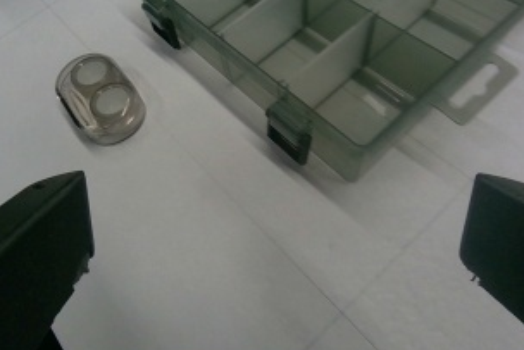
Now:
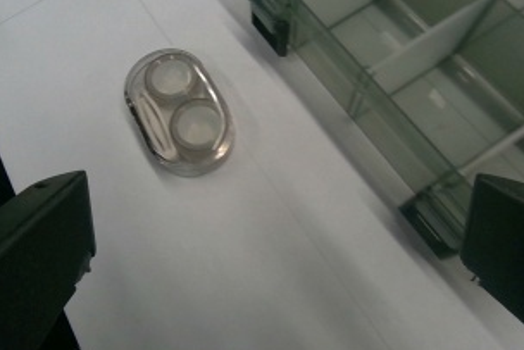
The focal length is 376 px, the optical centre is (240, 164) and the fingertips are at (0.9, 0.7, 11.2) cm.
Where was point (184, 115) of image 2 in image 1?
[101, 96]
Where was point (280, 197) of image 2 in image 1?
[181, 146]
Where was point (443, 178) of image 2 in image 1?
[281, 97]
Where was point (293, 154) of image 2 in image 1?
[191, 115]
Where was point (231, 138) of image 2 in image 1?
[140, 109]
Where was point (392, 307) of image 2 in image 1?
[270, 208]
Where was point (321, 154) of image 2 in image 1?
[212, 112]
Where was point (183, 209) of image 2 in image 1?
[108, 169]
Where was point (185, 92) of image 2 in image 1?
[101, 80]
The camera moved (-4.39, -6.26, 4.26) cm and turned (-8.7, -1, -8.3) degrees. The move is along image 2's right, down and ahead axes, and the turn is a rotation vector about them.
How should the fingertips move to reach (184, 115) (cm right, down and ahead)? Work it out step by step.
Match in image 1: (101, 96)
Lens distortion: small
Without the rotation = (101, 96) rotated by (8.7, 1, 8.3) degrees = (118, 16)
Parallax in y = 16 - 115 = -99 px
Pixels from centre = 16 - 164 = -148 px
Depth = (focal length · move down - pixels from centre · move ahead) / parallax = (376 · (-6.26) - (-148) · 4.26) / (-99) = (-2353.76 - (-630.48)) / (-99) = -1723.28 / (-99) = 17.4 cm
Right of the camera = (x - centre x) · depth / focal length = (184 - 240) · 17.4 / 376 = -2.6 cm
Down from the camera = (y - centre y) · depth / focal length = (115 - 164) · 17.4 / 376 = -2.3 cm
From the fingertips = (right, down, depth) - fingertips = (-2.6, -2.3, 17.4) - (0.9, 0.7, 11.2) = (-3.5, -3.0, 6.2) cm
Between the fingers? no
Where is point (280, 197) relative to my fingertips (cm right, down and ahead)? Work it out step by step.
Match in image 1: (181, 146)
Lens distortion: small
Without the rotation = (181, 146) rotated by (8.7, 1, 8.3) degrees = (194, 80)
Parallax in y = 80 - 197 = -117 px
Pixels from centre = 80 - 164 = -84 px
Depth = (focal length · move down - pixels from centre · move ahead) / parallax = (376 · (-6.26) - (-84) · 4.26) / (-117) = (-2353.76 - (-357.84)) / (-117) = -1995.92 / (-117) = 17.1 cm
Right of the camera = (x - centre x) · depth / focal length = (280 - 240) · 17.1 / 376 = 1.8 cm
Down from the camera = (y - centre y) · depth / focal length = (197 - 164) · 17.1 / 376 = 1.5 cm
From the fingertips = (right, down, depth) - fingertips = (1.8, 1.5, 17.1) - (0.9, 0.7, 11.2) = (0.9, 0.8, 5.9) cm
Between the fingers? no
